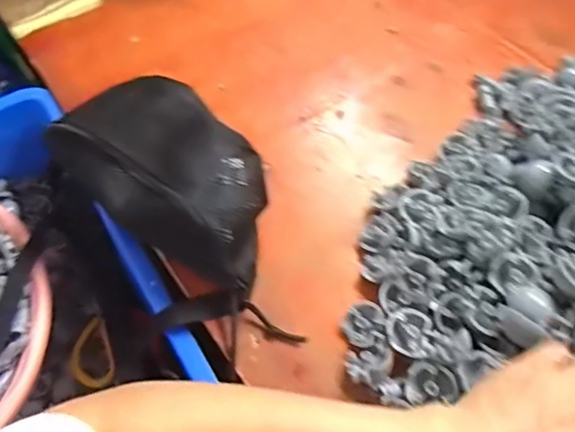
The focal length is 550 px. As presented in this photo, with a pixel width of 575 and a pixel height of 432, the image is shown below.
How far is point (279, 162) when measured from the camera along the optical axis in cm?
59.1

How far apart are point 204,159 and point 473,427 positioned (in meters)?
0.300

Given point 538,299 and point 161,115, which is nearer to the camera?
point 538,299

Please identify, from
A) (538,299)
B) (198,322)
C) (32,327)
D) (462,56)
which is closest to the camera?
(538,299)

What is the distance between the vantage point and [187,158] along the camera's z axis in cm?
49.8

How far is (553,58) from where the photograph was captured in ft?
2.257

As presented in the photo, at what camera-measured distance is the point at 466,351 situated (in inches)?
17.51

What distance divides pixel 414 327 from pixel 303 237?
0.447ft

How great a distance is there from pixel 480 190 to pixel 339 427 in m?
0.287

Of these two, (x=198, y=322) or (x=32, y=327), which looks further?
(x=32, y=327)

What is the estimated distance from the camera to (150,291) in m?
0.529

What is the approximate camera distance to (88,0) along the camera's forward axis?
74.3 cm

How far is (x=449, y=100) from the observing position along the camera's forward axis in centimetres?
64.2

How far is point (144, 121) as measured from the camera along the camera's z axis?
1.661 ft

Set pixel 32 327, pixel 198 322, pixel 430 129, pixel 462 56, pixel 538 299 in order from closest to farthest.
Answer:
pixel 538 299 < pixel 198 322 < pixel 32 327 < pixel 430 129 < pixel 462 56

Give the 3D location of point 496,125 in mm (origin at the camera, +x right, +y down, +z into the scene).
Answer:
(219, -98, 604)

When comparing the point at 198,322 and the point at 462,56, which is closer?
the point at 198,322

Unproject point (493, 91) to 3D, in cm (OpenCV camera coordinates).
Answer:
(23.0, -14.3, 63.7)

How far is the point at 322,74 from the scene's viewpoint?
671 millimetres

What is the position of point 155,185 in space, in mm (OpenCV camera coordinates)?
(-119, -29, 483)

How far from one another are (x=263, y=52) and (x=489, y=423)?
0.502m

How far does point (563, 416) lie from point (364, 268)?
8.67 inches

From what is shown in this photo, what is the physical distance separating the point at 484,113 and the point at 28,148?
0.588 meters
